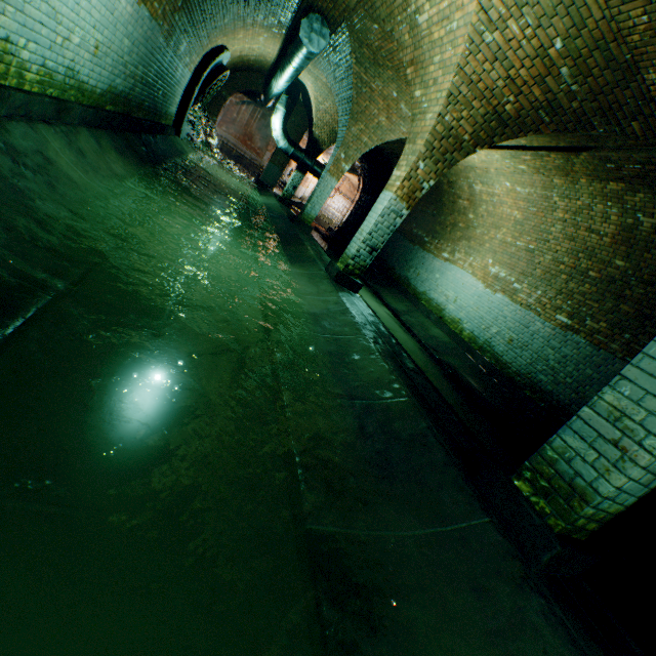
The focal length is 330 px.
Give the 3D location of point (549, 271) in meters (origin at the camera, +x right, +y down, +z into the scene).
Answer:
(5.48, -1.41, 8.10)

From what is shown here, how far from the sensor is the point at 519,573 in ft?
6.38

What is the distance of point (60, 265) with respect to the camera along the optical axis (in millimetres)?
2350

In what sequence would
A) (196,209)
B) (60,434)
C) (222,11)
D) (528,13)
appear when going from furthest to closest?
(222,11) > (196,209) > (528,13) > (60,434)

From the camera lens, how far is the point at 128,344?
229cm

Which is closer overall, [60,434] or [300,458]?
[60,434]

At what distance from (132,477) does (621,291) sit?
8.63 metres

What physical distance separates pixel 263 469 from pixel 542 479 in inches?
74.4

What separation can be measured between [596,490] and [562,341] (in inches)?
254

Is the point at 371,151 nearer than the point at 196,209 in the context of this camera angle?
No

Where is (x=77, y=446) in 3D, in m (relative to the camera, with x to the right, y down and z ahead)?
(-1.17, 0.55, 1.53)

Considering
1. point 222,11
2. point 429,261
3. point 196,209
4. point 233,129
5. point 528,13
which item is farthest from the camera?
point 233,129

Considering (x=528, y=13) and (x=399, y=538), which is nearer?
(x=399, y=538)

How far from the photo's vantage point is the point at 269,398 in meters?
2.75

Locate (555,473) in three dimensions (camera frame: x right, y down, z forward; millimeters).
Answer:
(1526, 975, 2205)

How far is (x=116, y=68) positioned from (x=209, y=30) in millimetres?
5282

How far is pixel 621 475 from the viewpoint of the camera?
76.1 inches

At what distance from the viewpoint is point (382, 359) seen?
3.88 m

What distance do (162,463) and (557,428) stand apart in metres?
7.50

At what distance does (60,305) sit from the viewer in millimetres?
2217

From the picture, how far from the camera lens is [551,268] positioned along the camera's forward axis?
806 centimetres

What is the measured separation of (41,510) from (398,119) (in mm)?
10440

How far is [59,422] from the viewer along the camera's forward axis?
1.58 m
